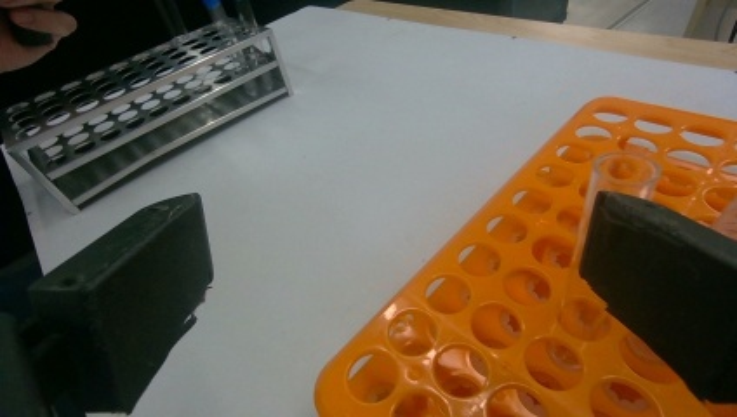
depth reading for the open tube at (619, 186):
8.2 cm
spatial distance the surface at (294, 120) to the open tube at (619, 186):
33.8 cm
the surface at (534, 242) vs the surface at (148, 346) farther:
the surface at (534, 242)
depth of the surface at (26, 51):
31.7 cm
